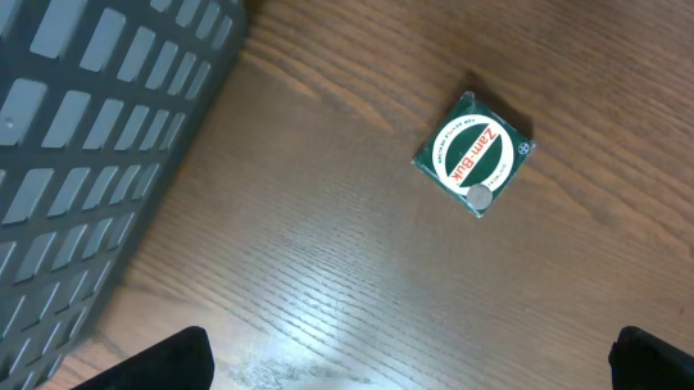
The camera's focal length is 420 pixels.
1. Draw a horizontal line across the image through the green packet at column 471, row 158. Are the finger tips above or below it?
below
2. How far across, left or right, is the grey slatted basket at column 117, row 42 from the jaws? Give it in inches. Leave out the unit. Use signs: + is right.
-4.9
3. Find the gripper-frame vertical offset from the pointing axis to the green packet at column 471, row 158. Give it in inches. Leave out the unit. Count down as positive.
1.0
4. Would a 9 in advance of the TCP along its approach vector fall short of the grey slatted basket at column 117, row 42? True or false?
false
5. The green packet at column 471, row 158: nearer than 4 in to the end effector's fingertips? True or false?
false
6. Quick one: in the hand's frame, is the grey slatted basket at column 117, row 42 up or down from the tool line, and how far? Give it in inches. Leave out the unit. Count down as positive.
-2.2
